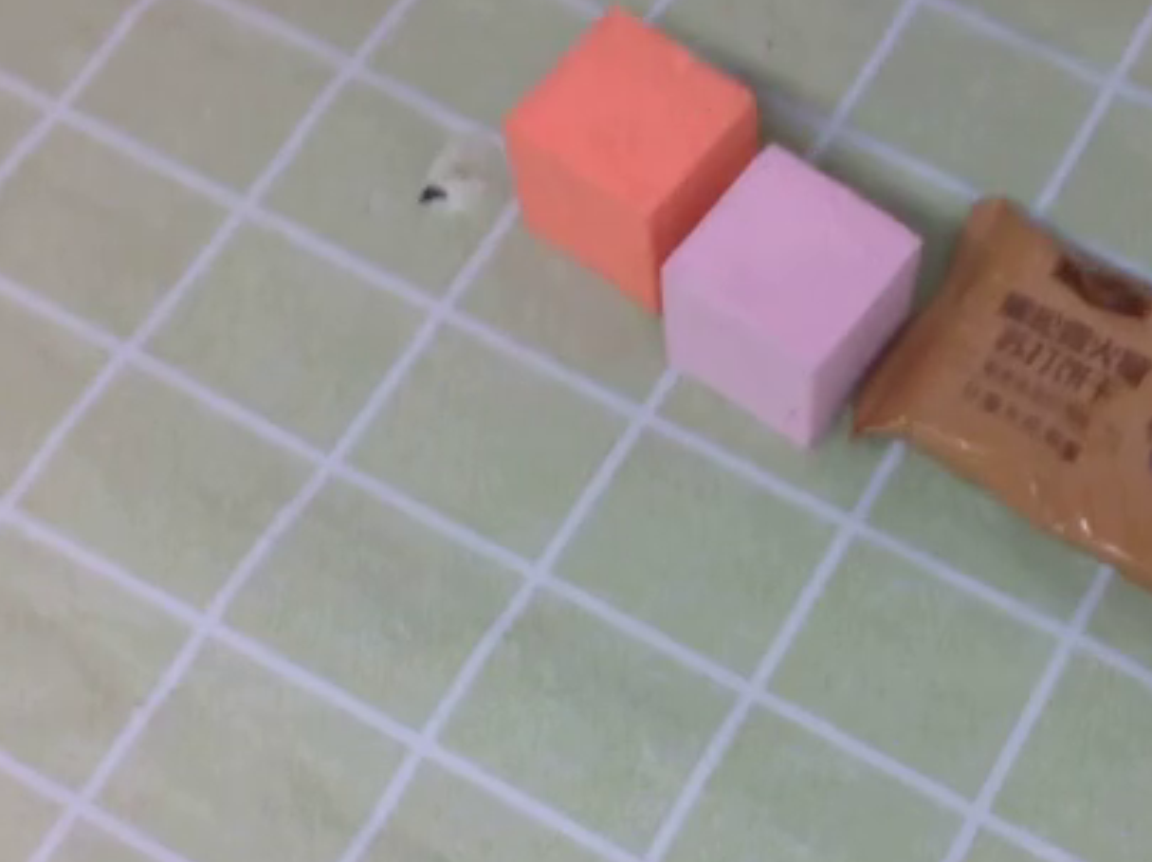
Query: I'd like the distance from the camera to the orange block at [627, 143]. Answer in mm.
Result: 328 mm
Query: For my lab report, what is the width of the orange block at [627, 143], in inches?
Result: 1.6 in
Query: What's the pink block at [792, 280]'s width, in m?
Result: 0.042 m
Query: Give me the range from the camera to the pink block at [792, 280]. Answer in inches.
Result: 12.6 in
